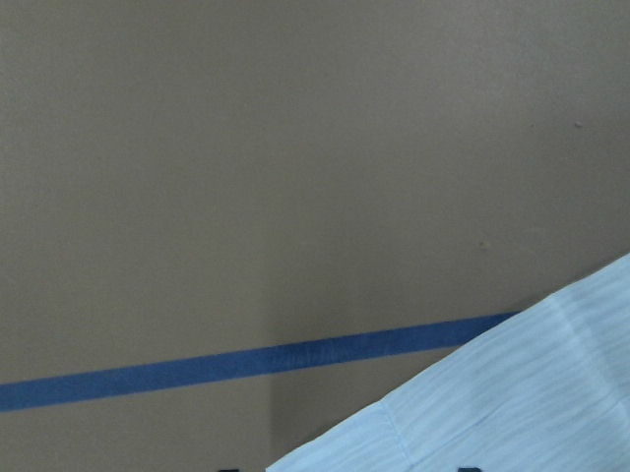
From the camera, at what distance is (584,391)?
17.9 centimetres

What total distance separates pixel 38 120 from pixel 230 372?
0.128 metres

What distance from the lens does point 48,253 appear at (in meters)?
0.177

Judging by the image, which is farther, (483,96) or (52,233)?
(483,96)

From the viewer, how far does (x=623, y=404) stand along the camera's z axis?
0.179m

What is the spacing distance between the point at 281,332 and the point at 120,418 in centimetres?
6.7

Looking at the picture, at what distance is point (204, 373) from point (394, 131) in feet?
0.408

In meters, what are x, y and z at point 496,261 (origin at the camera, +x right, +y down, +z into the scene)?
(0.074, 0.009, 0.188)

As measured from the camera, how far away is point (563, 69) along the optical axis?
0.668ft

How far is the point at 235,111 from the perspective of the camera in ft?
0.627

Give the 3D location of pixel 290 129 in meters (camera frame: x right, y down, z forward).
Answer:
(-0.010, -0.046, 0.191)

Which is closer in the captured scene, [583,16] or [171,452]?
[171,452]

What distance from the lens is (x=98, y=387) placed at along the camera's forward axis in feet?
0.560

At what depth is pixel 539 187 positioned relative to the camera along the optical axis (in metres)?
0.194

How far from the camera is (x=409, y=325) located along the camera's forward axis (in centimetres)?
18.1

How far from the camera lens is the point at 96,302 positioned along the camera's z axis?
0.175m

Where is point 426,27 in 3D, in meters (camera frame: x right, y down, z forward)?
(0.049, -0.094, 0.203)

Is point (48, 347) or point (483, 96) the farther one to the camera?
point (483, 96)

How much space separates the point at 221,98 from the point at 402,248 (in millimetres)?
97

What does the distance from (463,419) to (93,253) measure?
0.156 meters

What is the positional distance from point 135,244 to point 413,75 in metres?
0.136
